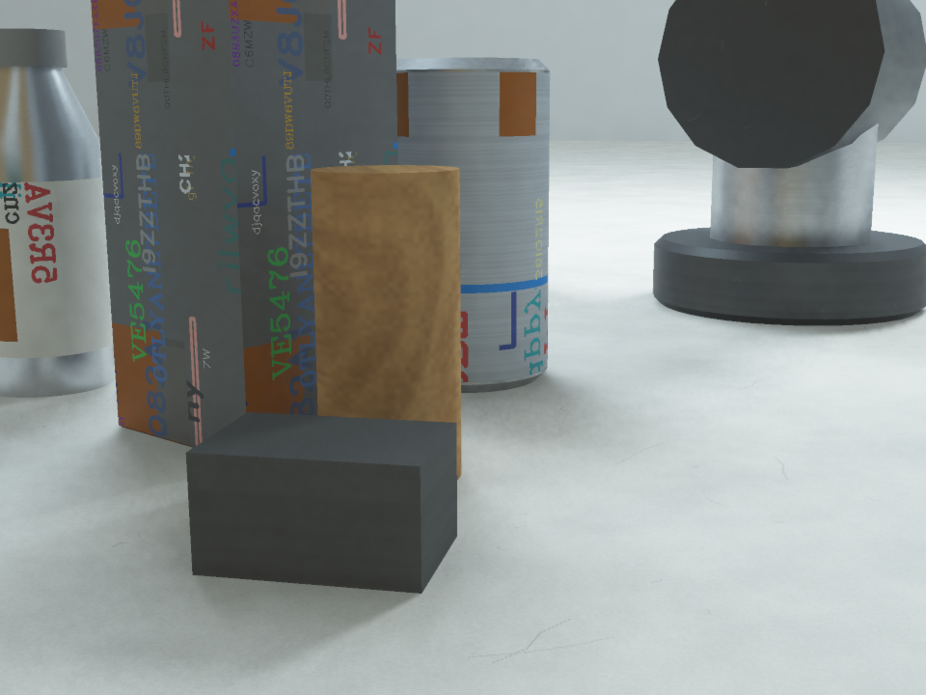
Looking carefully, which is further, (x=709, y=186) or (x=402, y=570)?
(x=709, y=186)

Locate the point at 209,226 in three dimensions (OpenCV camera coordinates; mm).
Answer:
(-75, -36, 355)

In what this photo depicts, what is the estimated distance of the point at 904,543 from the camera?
0.294m

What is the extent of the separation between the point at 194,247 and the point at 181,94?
4.5cm

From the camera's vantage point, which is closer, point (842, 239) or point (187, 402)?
point (187, 402)

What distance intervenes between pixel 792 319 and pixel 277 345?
0.302 meters

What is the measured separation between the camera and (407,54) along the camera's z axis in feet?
11.649

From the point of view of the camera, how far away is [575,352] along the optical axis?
520 millimetres

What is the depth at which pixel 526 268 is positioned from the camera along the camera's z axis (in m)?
0.445

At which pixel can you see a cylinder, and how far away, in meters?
(388, 292), 0.320 meters

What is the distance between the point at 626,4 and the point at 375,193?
3117 millimetres

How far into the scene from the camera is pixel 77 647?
9.47 inches

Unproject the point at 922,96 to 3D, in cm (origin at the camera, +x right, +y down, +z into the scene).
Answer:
(115.4, -63.1, 301.1)

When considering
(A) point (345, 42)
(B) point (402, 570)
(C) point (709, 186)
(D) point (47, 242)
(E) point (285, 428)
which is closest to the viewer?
(B) point (402, 570)

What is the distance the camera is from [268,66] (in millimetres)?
348

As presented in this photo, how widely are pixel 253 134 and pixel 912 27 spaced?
1.329ft

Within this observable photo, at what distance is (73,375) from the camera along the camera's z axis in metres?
0.450

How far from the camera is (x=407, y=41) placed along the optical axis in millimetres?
3543
